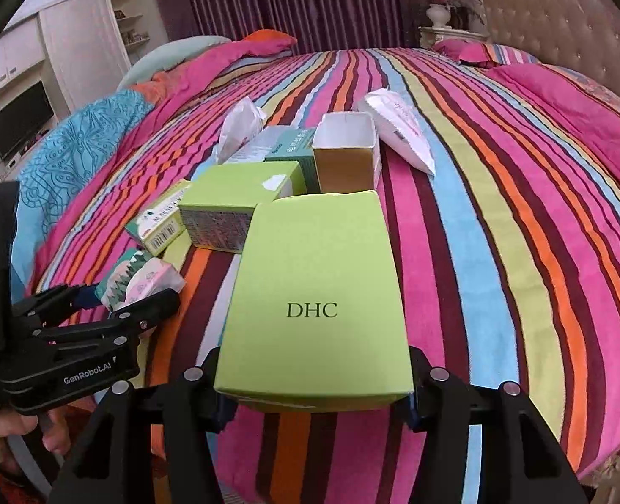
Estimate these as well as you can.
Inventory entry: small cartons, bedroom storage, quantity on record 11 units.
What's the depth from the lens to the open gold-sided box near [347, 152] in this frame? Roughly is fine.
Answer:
0.12 m.
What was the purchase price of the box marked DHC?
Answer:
The purchase price of the box cannot be determined from the photo.
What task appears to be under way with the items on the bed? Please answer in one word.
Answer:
Sorting
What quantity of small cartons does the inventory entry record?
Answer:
The inventory entry records 11 units of small cartons.
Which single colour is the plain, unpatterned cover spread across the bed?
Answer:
The cover on the bed is not plain, as it has stripes in many colours, including pink, orange and light blue.
